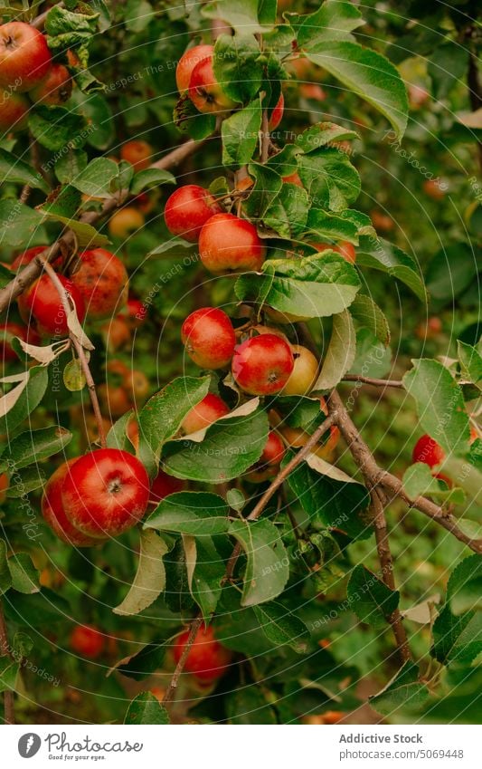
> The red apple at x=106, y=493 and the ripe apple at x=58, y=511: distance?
81 millimeters
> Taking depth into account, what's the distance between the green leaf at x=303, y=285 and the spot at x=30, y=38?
324 millimeters
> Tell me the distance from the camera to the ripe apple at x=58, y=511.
850 millimeters
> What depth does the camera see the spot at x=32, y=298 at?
933 millimeters
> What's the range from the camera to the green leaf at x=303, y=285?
803 millimeters
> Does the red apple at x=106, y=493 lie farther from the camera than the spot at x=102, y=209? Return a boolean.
false
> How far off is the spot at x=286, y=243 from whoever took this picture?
854 millimeters
